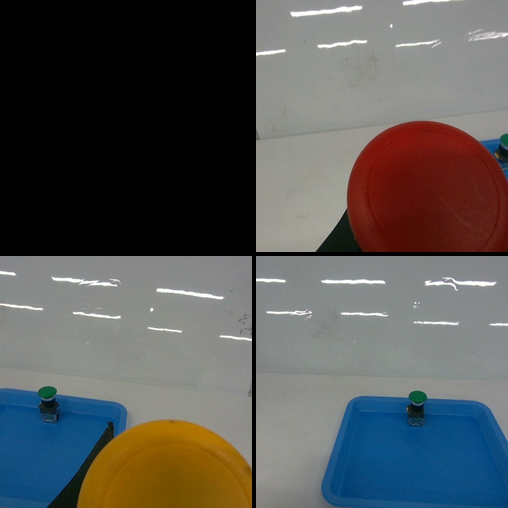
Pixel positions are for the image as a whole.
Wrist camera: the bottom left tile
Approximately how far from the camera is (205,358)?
0.635m

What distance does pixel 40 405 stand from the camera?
0.447 m

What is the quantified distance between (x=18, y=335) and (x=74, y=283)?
232mm

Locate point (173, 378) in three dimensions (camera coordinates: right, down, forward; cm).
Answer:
(14.6, -0.9, 65.3)

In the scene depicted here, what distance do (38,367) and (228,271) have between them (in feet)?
2.025

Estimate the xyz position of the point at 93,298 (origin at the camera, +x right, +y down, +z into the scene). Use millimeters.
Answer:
(-92, -239, 609)

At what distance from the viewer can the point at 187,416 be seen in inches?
20.88

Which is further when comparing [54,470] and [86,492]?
[54,470]

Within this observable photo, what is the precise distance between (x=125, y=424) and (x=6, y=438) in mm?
240

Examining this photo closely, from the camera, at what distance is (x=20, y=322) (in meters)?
0.638

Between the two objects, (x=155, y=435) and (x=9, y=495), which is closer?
(x=155, y=435)

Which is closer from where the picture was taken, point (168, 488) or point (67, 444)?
point (168, 488)

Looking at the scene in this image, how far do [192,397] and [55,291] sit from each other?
49.6cm

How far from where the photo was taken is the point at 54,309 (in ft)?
2.042

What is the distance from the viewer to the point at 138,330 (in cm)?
62.3

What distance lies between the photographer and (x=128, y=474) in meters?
0.067

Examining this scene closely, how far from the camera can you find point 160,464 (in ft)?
0.226
